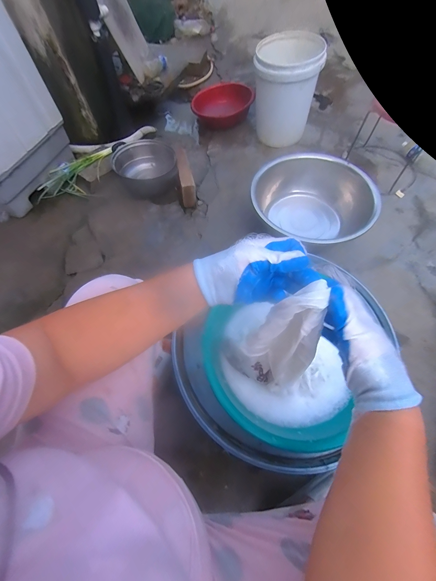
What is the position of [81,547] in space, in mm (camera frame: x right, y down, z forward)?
(-114, 214, 203)

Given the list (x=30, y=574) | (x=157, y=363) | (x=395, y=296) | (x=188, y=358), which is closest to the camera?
(x=30, y=574)

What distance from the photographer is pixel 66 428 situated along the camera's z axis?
34.5 centimetres

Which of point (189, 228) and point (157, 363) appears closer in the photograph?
point (157, 363)

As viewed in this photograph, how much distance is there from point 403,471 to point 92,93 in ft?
5.766

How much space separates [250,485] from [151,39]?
301.4cm

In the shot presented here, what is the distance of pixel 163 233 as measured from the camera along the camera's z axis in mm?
1126

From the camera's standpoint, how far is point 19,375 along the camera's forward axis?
0.778 feet

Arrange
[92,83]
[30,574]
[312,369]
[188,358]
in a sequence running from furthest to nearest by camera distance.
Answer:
[92,83]
[188,358]
[312,369]
[30,574]

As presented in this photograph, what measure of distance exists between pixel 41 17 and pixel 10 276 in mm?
1020

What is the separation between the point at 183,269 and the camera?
0.331m

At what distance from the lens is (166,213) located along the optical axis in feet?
3.796

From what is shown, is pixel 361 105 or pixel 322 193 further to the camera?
pixel 361 105

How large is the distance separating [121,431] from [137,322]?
20.7cm

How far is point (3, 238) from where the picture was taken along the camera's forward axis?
114.9cm

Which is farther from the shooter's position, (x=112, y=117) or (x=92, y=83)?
(x=112, y=117)

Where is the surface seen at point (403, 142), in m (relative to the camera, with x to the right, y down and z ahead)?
(0.999, -0.795, 1.312)

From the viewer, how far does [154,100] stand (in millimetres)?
1452

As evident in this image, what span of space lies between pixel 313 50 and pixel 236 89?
0.485 meters

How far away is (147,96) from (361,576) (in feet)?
6.292

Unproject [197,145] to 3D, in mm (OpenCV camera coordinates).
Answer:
(-129, -901, 1514)

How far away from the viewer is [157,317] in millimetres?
324

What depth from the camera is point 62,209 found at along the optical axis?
1.185 m
